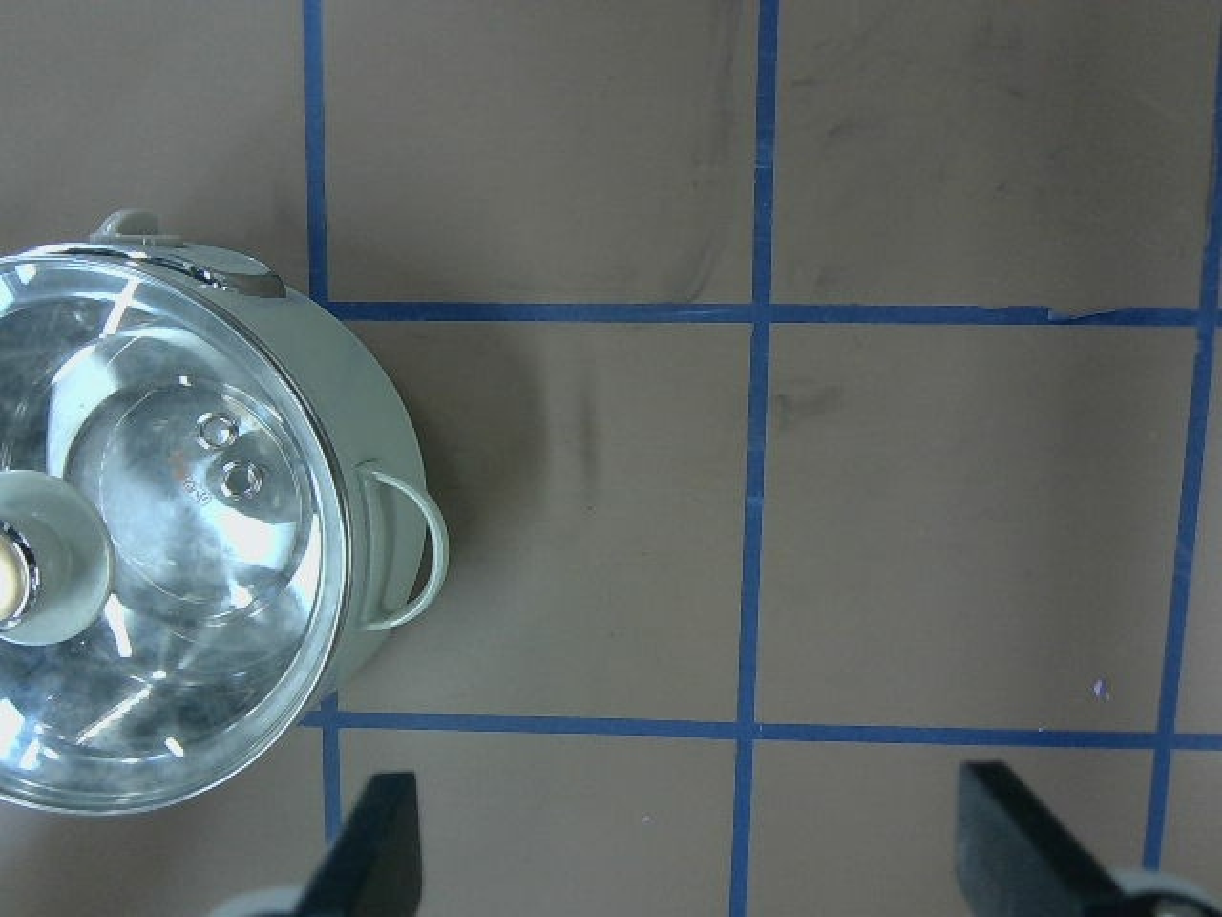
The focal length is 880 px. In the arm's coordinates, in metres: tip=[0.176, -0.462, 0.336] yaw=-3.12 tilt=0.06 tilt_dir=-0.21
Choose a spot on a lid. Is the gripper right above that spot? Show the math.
Lid: at (176, 545)
Going straight down, the gripper lands at: (671, 513)
Error right in the image ≈ -0.252 m
Error up in the image ≈ -0.007 m
Image right, in the arm's axes = (cos(yaw), sin(yaw)) = (cos(-3.12), sin(-3.12)) = (-1.000, -0.022)
Image up, in the arm's axes = (-sin(yaw), cos(yaw)) = (0.022, -1.000)
Move = error right × image right + error up × image up = -0.252 × (-1.000, -0.022) + (-0.007) × (0.022, -1.000) = (0.252, 0.013) m
Target = tip + move = (0.176, -0.462) + (0.252, 0.013) = (0.428, -0.449) m
Distance to move = √(0.252² + 0.013²) = 0.252 m
Lined up (within 0.02 m)? 0.252 ≥ 0.02, so no
